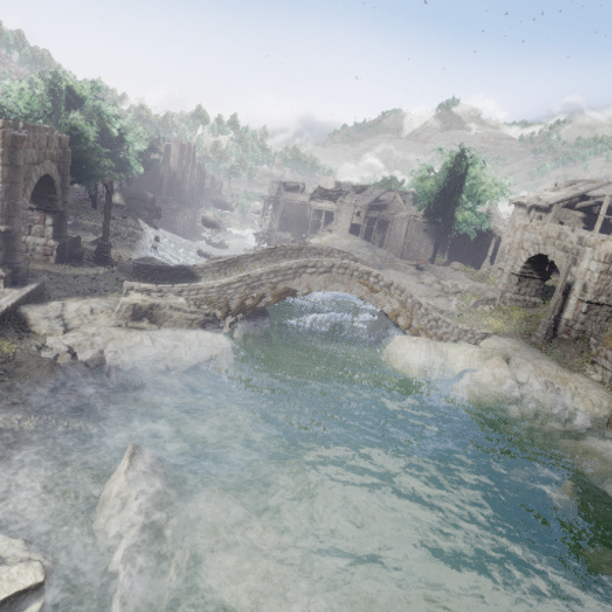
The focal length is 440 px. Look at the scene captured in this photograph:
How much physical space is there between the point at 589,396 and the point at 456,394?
18.8ft

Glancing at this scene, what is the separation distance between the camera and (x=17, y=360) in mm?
13125

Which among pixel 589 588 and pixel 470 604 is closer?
pixel 470 604

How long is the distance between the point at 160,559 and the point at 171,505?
145cm

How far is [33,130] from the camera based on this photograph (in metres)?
17.5

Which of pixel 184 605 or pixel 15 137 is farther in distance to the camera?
pixel 15 137

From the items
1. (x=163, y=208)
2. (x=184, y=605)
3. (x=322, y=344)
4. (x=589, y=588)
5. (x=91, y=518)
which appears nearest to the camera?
(x=184, y=605)

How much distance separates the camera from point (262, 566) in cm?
995

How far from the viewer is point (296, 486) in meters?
13.2

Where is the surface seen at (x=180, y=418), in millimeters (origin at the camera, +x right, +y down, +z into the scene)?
(-4124, 3651, 14811)

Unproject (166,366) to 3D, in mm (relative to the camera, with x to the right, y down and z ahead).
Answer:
(-5228, 2216, 16818)

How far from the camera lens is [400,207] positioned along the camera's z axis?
185ft

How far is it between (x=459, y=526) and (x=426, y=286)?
2530 cm

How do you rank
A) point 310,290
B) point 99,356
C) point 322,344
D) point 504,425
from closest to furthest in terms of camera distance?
point 99,356, point 504,425, point 310,290, point 322,344

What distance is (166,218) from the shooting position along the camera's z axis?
218 ft

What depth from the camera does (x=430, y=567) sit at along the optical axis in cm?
1120

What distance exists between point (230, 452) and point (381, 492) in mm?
4765

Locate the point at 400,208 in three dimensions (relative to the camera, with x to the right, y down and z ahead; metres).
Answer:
(12.41, -12.83, 56.29)

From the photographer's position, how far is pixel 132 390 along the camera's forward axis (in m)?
14.8

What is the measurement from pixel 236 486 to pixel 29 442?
17.0ft

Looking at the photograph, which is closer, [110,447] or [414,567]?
[414,567]

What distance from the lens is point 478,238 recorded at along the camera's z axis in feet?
184

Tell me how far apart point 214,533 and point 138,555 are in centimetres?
203
